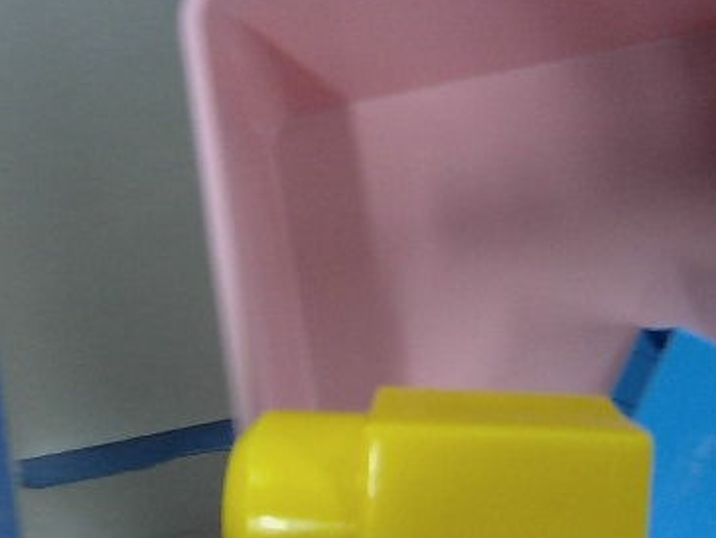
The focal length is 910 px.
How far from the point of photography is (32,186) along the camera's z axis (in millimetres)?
300

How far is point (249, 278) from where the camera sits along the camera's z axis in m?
0.209

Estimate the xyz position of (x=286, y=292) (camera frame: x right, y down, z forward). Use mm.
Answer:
(-22, 7, 288)

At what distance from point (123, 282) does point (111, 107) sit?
0.190 feet

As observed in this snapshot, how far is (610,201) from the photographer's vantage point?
29.6cm

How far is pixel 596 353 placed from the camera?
0.292 m

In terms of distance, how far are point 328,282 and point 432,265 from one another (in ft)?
0.112

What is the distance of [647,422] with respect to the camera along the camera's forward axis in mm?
257

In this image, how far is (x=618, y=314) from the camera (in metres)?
0.293

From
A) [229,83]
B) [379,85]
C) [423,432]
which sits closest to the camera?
[423,432]

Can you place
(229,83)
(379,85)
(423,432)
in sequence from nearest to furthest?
(423,432) → (229,83) → (379,85)

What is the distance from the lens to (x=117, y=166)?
301 mm

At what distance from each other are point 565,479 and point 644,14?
0.634 feet

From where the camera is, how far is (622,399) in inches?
10.91

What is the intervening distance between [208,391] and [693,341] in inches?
5.85

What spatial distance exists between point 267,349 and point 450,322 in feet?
0.280

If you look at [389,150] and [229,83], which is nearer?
[229,83]

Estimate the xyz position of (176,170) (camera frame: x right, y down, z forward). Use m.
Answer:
(-0.060, -0.032, 0.300)

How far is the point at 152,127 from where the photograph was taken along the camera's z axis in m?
0.301

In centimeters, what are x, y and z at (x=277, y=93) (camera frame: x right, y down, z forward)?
(-2.4, -5.2, 27.4)

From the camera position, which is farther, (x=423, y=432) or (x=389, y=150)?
(x=389, y=150)

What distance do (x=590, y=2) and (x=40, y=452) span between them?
216 millimetres

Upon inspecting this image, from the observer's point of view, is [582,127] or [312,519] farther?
[582,127]
